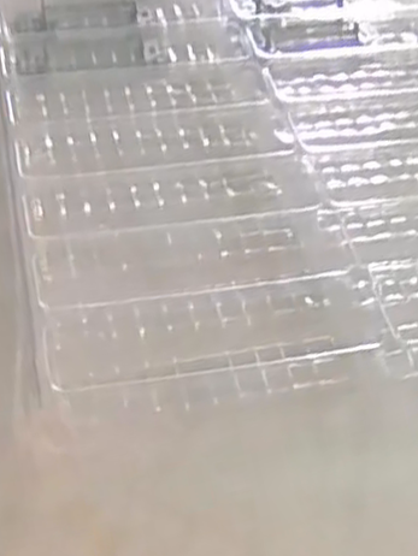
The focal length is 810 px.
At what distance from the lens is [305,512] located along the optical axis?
0.364 metres

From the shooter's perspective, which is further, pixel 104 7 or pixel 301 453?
pixel 104 7

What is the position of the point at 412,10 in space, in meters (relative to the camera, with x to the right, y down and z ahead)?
(0.152, -0.195, 0.637)

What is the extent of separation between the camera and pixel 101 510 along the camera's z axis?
1.175ft

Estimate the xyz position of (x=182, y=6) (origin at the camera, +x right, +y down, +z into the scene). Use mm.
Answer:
(-19, -199, 650)

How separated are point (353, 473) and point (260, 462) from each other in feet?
0.147

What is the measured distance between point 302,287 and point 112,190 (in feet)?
0.437

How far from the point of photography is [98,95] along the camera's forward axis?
22.82 inches

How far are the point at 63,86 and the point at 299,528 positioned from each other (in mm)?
348

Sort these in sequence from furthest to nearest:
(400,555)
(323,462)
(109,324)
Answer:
(109,324), (323,462), (400,555)

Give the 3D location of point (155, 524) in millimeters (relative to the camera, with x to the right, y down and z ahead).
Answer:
(-24, 112, 357)

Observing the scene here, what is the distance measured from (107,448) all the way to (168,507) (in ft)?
0.135

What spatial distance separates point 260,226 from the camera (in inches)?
18.75

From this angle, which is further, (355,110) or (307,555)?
(355,110)

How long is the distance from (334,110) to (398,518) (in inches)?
12.29

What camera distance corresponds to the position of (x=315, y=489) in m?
0.372

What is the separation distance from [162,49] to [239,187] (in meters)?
0.164

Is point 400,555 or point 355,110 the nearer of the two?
point 400,555

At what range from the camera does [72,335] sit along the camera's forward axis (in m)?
0.422

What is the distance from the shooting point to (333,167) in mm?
521

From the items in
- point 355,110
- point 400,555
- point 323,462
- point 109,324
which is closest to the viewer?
point 400,555

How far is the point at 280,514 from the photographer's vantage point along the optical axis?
36.3 centimetres

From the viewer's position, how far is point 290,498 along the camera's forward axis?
14.51 inches
